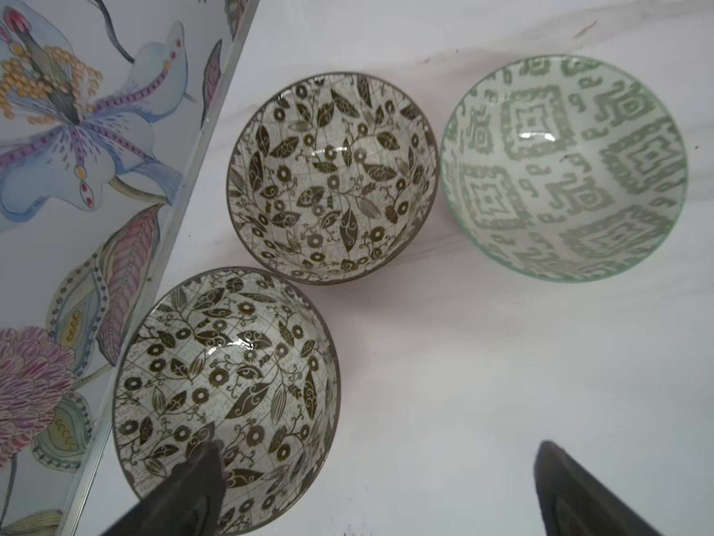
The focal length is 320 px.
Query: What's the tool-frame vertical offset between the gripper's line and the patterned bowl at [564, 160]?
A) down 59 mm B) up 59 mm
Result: B
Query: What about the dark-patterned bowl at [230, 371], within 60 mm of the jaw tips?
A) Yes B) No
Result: B
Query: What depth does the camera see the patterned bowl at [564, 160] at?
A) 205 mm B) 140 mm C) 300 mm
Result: A
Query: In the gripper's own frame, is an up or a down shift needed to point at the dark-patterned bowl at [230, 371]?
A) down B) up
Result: A
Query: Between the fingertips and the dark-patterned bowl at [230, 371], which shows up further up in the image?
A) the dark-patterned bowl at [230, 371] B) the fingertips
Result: A
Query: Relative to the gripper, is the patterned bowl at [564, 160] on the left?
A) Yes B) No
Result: B
